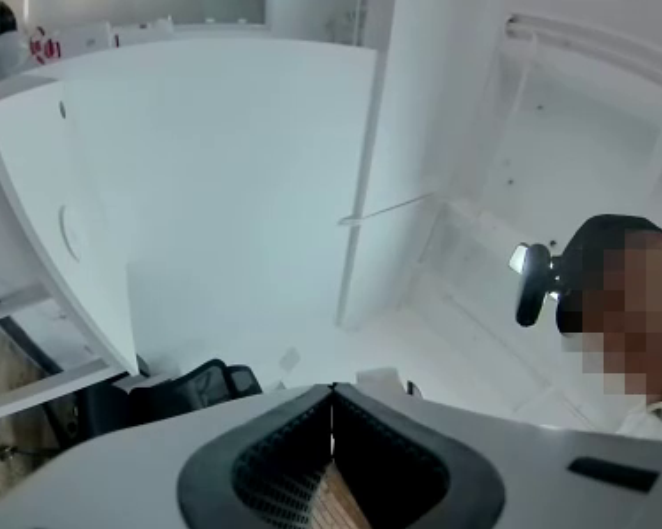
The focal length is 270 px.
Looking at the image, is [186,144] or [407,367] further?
[407,367]

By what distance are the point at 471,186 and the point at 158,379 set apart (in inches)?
115.94

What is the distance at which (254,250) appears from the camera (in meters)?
1.553

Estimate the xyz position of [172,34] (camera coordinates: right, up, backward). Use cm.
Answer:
(-137.2, 194.2, -162.4)

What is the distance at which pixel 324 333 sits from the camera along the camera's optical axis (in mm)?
2673

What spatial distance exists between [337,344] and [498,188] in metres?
2.188

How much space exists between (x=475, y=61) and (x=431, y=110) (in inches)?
24.28

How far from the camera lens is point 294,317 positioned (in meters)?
2.199

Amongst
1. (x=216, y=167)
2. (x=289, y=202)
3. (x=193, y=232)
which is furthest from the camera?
(x=289, y=202)

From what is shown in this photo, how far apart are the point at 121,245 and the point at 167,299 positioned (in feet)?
1.423

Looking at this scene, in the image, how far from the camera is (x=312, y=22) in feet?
7.876

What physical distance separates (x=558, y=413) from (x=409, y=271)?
2128mm

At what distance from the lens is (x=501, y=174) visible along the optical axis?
213.0 centimetres

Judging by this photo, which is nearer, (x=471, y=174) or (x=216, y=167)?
(x=216, y=167)

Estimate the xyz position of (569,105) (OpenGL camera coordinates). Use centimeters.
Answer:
(188.4, 123.4, -146.4)

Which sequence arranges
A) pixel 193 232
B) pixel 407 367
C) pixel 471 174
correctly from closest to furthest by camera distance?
pixel 193 232, pixel 471 174, pixel 407 367

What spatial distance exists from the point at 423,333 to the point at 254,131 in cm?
265.5

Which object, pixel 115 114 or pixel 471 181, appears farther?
pixel 471 181

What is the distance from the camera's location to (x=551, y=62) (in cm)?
136.1

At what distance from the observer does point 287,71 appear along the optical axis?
3.426ft

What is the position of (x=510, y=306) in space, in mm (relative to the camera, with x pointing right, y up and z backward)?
(1654, -412, -2185)

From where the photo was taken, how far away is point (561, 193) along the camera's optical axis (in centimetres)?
175.4

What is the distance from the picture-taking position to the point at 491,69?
66.74 inches
